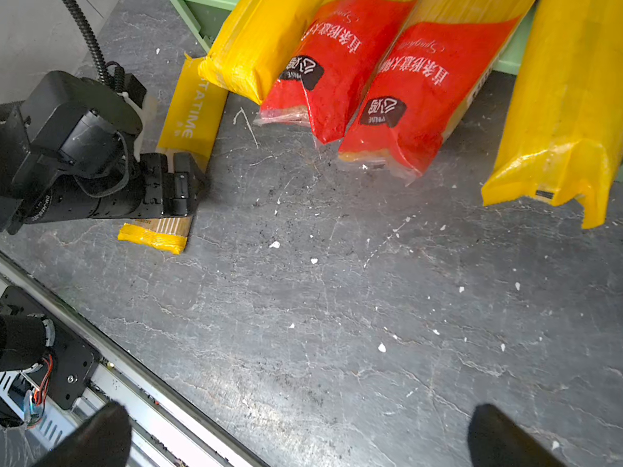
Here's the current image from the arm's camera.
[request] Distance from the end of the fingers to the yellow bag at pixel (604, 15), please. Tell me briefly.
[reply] roughly 287 millimeters
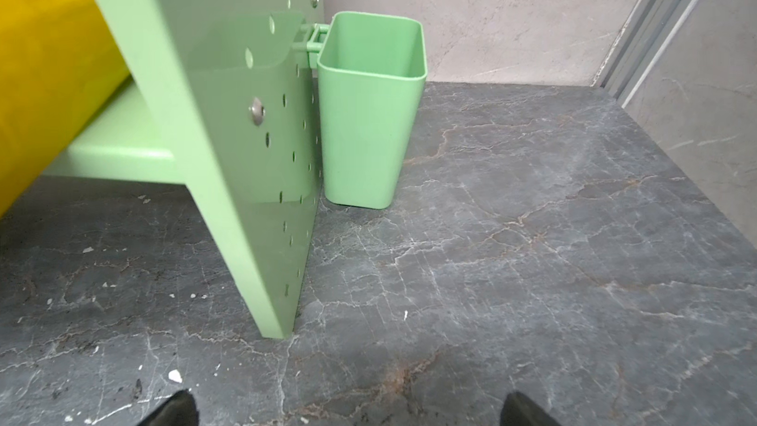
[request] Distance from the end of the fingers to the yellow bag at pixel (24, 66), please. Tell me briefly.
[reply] roughly 120 millimeters
